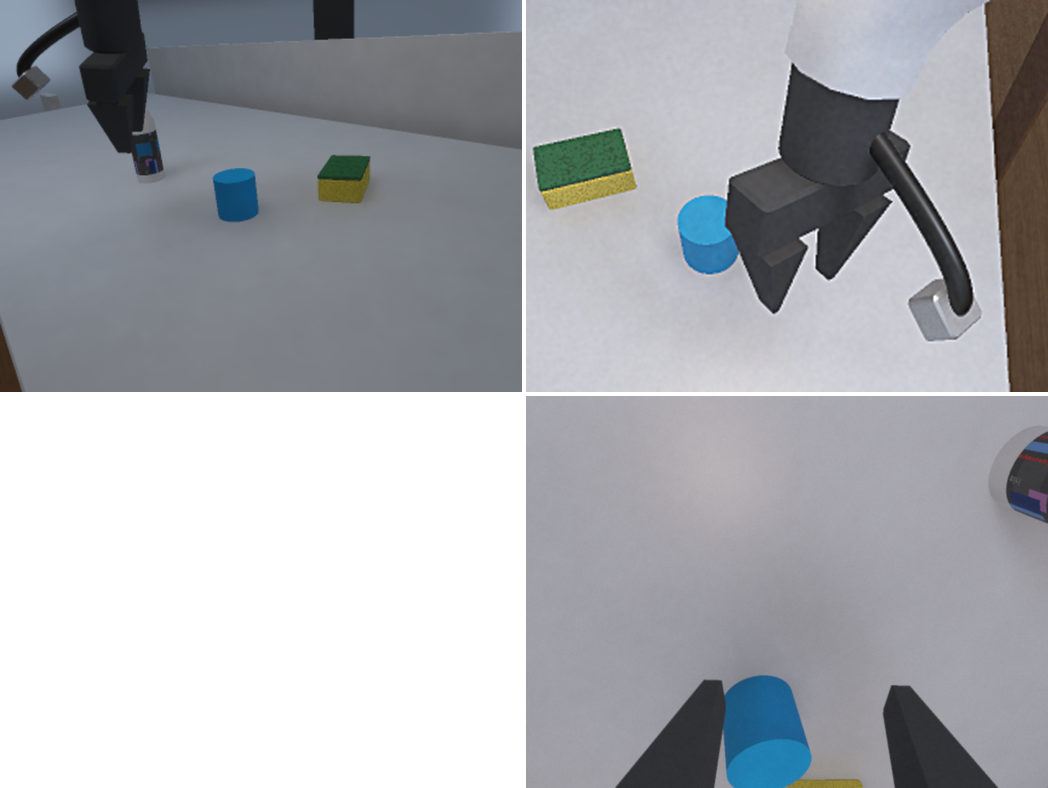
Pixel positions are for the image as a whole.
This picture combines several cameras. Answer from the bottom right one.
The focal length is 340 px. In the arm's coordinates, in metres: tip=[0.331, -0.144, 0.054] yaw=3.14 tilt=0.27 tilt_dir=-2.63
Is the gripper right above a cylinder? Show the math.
Cylinder: pixel (764, 735)
Spot straight below the gripper: (756, 552)
Error right in the image ≈ -0.005 m, ignoring height (the point only appears right of the landing spot because of the viewpoint)
Error up in the image ≈ -0.100 m
Image right, in the arm's axes = (cos(yaw), sin(yaw)) = (cos(3.14), sin(3.14)) = (-1.000, 0.002)
Image up, in the arm's axes = (-sin(yaw), cos(yaw)) = (-0.002, -1.000)
Move = error right * image right + error up * image up = -0.005 * (-1.000, 0.002) + (-0.100) * (-0.002, -1.000) = (0.005, 0.100) m
Target = tip + move = (0.331, -0.144) + (0.005, 0.100) = (0.336, -0.044) m
Length of the move = sqrt(0.005^2 + 0.100^2) = 0.100 m
Lined up (within 0.02 m)? 0.100 >= 0.02, so no
